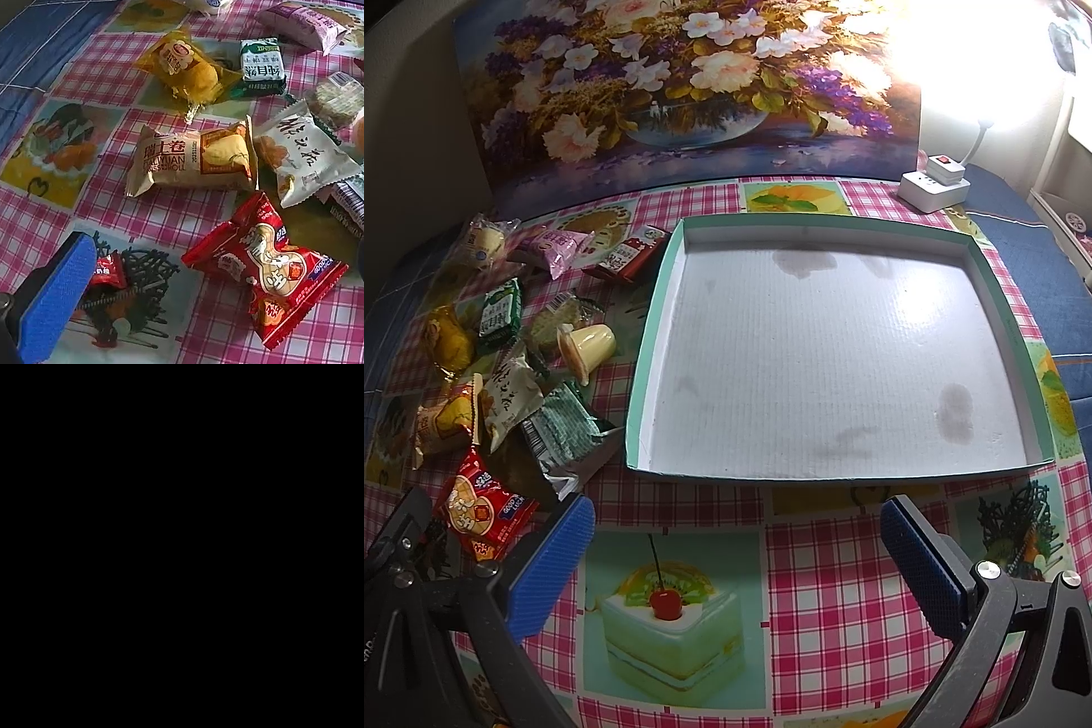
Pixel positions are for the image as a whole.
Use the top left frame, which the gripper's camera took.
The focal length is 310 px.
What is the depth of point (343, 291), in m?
0.19
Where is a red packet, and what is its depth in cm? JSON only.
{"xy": [266, 269], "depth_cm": 15.9}
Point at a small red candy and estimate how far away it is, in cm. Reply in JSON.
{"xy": [108, 274], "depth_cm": 19.4}
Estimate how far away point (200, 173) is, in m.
0.22
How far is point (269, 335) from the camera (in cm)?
15.6
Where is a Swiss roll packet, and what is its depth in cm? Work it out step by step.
Position in the image: (196, 160)
Edge pixels: (132, 160), (255, 152)
Apparent size = sqrt((255 - 132)^2 + (160 - 152)^2) = 123 px
True size ≈ 9.5 cm
Distance = focal length * true size / apparent size = 310 * 9.5 / 123 = 23.9 cm
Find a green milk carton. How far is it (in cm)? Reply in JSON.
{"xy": [261, 68], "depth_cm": 28.6}
